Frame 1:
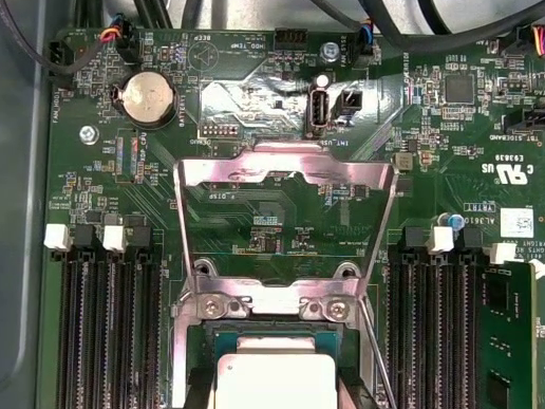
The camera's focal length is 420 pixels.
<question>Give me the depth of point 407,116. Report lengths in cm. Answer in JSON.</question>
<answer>{"estimate_cm": 16.9}</answer>
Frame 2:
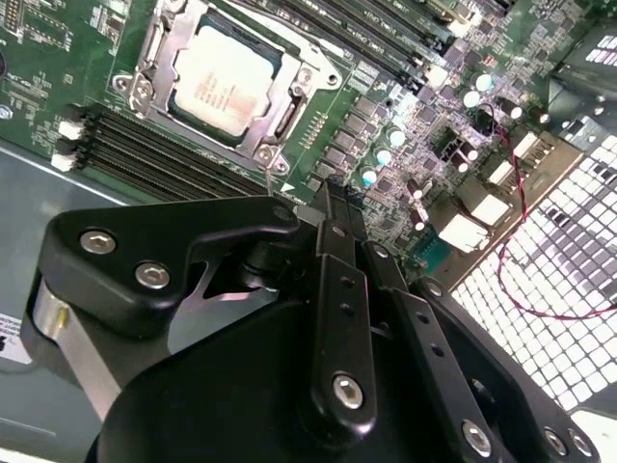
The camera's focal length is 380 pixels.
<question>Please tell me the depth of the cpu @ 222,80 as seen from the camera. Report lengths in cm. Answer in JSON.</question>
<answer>{"estimate_cm": 18.9}</answer>
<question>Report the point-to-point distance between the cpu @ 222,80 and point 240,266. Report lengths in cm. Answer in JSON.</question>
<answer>{"estimate_cm": 11.9}</answer>
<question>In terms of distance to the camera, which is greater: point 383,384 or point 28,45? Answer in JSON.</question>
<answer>{"estimate": "point 28,45"}</answer>
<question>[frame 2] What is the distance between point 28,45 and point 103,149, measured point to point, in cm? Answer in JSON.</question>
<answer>{"estimate_cm": 5.8}</answer>
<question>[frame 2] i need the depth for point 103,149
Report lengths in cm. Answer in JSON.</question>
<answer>{"estimate_cm": 21.1}</answer>
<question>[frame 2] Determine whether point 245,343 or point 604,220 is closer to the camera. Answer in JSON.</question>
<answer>{"estimate": "point 245,343"}</answer>
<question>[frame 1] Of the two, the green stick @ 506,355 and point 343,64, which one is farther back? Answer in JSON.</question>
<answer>{"estimate": "point 343,64"}</answer>
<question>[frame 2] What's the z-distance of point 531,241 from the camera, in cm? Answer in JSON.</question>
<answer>{"estimate_cm": 18.5}</answer>
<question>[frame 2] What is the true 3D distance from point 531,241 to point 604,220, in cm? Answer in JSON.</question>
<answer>{"estimate_cm": 3.4}</answer>
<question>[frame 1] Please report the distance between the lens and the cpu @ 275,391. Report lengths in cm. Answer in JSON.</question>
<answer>{"estimate_cm": 14.7}</answer>
